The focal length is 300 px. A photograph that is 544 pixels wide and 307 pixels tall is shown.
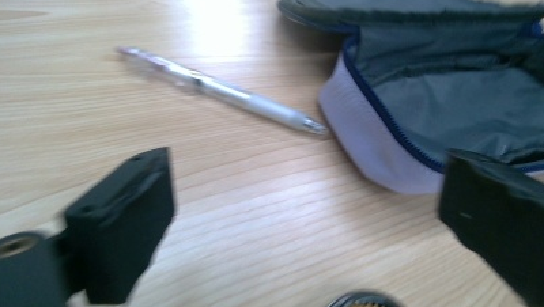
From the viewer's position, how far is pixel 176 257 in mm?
139

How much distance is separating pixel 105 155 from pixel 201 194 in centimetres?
5.7

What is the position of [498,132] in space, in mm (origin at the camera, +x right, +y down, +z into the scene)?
(157, -15, 202)

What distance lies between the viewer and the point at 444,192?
0.294 ft

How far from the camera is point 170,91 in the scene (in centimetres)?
19.2

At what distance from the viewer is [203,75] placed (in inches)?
7.52

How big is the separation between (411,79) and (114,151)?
0.691ft

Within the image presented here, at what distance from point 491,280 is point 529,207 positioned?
0.128 metres

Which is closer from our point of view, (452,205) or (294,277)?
(452,205)

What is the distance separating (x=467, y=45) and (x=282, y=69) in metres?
0.150

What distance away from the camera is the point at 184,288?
133mm

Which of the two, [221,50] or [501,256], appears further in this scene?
[221,50]

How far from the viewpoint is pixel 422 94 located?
21.9cm

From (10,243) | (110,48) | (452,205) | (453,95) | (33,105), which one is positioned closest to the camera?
(10,243)

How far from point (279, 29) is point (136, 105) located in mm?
133

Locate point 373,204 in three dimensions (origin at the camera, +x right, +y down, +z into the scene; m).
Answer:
(0.059, 0.030, 0.171)

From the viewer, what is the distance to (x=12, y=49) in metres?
0.190

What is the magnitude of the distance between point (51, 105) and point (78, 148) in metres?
0.036

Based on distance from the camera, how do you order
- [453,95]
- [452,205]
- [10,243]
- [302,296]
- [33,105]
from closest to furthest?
1. [10,243]
2. [452,205]
3. [302,296]
4. [33,105]
5. [453,95]

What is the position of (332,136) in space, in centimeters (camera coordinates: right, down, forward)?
(4.0, -1.1, 19.4)

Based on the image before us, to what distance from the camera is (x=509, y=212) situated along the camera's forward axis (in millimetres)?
67

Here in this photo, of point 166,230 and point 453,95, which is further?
point 453,95

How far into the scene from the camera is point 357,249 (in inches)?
6.11
